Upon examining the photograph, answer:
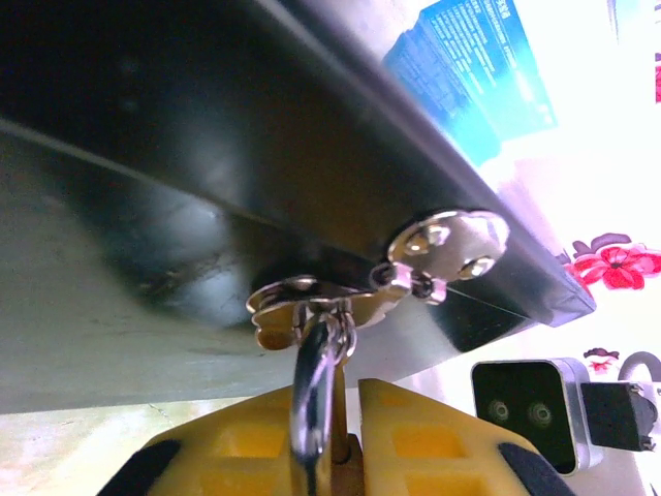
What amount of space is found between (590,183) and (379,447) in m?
0.696

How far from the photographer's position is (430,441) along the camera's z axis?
0.069m

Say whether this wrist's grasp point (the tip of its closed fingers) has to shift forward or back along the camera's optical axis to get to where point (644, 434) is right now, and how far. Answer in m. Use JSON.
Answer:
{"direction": "forward", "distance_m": 0.048}

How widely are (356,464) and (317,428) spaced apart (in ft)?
0.078

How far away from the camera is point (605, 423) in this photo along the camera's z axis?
5.86 inches

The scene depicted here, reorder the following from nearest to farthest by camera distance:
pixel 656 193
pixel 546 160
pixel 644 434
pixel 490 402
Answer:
1. pixel 644 434
2. pixel 490 402
3. pixel 656 193
4. pixel 546 160

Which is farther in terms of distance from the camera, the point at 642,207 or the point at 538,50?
the point at 642,207

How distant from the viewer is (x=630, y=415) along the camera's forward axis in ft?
0.473

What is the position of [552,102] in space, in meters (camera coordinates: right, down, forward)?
(0.183, -0.119, 0.332)

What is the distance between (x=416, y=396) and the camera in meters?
0.080

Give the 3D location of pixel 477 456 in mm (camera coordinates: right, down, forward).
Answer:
(22, 31, 60)

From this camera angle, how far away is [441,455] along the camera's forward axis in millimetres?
66

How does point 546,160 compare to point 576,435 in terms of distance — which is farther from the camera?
point 546,160

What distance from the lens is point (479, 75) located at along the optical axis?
12.18 inches

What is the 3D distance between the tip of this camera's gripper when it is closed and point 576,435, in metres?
0.112

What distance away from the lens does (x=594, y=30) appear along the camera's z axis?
0.825 ft

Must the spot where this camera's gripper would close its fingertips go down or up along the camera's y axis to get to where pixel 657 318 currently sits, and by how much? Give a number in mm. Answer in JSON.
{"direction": "down", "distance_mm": 66}

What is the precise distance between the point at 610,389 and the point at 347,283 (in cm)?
13.3

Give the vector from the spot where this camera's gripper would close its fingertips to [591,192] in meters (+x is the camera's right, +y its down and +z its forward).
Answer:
(0.400, -0.114, 0.524)

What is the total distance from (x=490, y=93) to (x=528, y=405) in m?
0.255

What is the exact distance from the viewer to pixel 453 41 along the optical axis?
0.279 m

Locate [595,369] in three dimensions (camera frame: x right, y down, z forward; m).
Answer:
(0.377, 0.173, 0.572)

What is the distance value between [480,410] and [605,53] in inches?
9.79

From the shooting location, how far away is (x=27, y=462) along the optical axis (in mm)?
117

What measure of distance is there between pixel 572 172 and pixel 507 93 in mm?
394

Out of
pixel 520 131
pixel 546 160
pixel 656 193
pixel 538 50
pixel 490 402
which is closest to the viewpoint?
pixel 490 402

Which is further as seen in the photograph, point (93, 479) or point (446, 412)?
point (93, 479)
